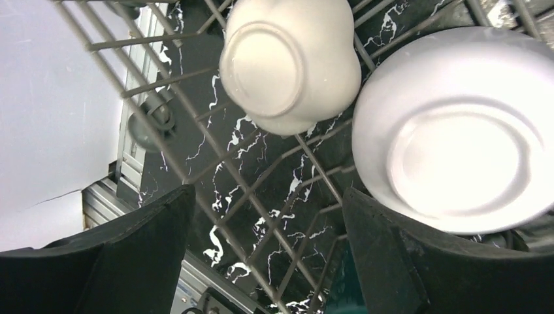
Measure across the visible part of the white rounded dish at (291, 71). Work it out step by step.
True size ≈ 8.2 cm
Edges: (219, 67), (359, 67)
Size in pixels = 359 - 219 = 140 px
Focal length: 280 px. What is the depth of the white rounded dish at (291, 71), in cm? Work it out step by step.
Distance from the camera = focal length × true size / size in pixels = 280 × 8.2 / 140 = 16.4 cm
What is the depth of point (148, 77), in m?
0.26
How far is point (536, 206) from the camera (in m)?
0.12
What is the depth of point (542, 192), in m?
0.12
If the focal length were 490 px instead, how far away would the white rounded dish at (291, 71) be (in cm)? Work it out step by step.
Distance from the camera = focal length × true size / size in pixels = 490 × 8.2 / 140 = 28.7 cm
